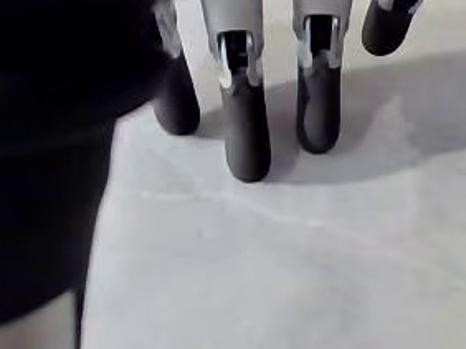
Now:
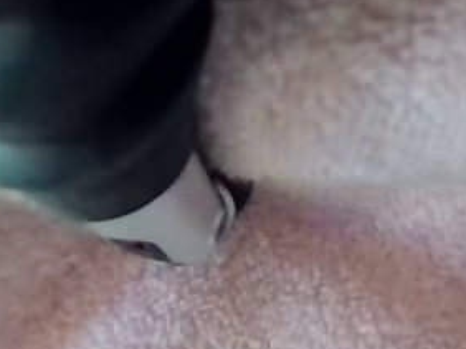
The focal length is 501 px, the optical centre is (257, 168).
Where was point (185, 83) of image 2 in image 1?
moved
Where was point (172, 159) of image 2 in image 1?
moved
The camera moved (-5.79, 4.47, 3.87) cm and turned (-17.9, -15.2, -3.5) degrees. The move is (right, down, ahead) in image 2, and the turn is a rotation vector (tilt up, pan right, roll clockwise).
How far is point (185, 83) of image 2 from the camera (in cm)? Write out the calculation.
In image 1: it moved, so can't triangulate
Estimated depth ~ 7.8 cm
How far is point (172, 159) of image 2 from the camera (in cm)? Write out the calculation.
In image 1: it moved, so can't triangulate
Estimated depth ~ 8.0 cm
